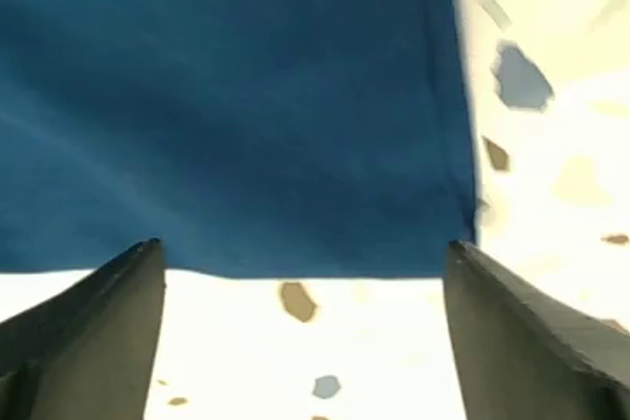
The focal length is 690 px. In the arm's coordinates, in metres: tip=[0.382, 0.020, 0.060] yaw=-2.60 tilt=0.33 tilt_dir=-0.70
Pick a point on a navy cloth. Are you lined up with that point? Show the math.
Navy cloth: pixel (80, 2)
Where the gripper would land: (322, 149)
Gap right in the picture ≈ -0.061 m
Gap up in the picture ≈ 0.040 m
Picture right, in the arm's axes = (cos(yaw), sin(yaw)) = (cos(-2.60), sin(-2.60)) = (-0.857, -0.516)
Picture up, in the arm's axes = (-sin(yaw), cos(yaw)) = (0.516, -0.857)
Move = gap right × picture right + gap up × picture up = -0.061 × (-0.857, -0.516) + 0.040 × (0.516, -0.857) = (0.073, -0.003) m
Target = tip + move = (0.382, 0.020) + (0.073, -0.003) = (0.455, 0.017) m
Length of the move = √(0.073² + (-0.003)²) = 0.073 m
Lined up (within 0.02 m)? 0.073 ≥ 0.02, so no
